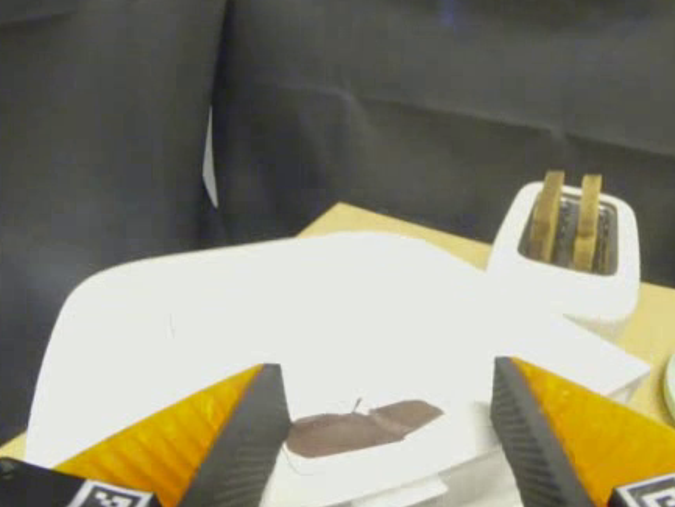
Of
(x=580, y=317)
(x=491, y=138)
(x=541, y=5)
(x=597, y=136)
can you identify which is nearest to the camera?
(x=580, y=317)

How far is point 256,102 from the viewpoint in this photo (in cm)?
93.9

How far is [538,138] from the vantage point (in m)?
0.699

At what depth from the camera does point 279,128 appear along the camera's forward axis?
94.5 cm

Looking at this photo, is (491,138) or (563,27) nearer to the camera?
(563,27)

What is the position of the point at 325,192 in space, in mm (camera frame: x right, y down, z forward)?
(-25, -135, 973)

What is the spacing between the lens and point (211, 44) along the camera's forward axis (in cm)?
83.7

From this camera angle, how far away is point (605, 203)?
1.624ft

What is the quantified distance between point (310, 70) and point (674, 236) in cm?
71.0

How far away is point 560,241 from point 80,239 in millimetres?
789

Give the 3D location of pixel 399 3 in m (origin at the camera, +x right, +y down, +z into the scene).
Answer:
(0.095, -0.443, 0.686)

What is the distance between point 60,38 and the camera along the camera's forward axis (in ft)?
2.062

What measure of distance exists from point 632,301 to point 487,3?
1.752 feet

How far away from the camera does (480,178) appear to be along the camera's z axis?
78.7 centimetres

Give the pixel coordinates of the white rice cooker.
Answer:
[314,323]

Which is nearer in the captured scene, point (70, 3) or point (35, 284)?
point (70, 3)

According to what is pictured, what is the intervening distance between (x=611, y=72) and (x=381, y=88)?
1.250ft

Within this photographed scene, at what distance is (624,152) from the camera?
0.640 metres
